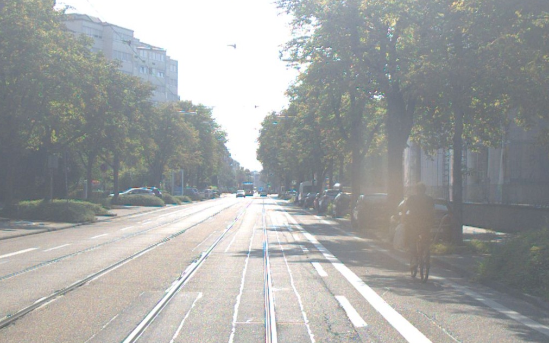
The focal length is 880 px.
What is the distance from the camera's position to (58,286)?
13.6 m

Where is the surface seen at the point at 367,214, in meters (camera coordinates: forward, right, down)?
(38.02, 4.05, 1.80)

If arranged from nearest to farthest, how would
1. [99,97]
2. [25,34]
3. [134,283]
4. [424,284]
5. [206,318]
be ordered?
1. [206,318]
2. [134,283]
3. [424,284]
4. [25,34]
5. [99,97]

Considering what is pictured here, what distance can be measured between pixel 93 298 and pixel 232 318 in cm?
263

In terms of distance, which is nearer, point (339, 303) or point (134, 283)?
point (339, 303)

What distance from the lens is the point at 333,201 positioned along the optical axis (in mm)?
58544

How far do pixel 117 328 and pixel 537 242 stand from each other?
8096mm

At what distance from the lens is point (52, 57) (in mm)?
40360

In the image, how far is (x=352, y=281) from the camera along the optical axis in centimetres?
1470

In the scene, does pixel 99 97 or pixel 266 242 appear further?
pixel 99 97

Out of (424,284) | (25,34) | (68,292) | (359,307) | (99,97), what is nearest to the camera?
(359,307)

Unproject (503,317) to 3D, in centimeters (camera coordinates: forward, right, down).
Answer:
(1124, 296, 180)

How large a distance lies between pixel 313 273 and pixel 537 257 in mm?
4045

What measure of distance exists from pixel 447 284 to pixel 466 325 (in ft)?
16.8

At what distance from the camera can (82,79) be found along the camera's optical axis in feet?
137

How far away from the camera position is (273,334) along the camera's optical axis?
9.50 metres

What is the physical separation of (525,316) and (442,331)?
7.17 feet

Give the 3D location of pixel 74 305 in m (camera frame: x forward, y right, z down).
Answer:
(11.43, -2.59, 1.66)

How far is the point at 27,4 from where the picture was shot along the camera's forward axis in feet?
138

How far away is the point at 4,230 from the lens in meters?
31.7

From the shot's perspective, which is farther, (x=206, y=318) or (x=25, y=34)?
(x=25, y=34)

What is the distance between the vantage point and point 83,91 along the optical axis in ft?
136

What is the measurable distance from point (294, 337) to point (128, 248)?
13.9 meters
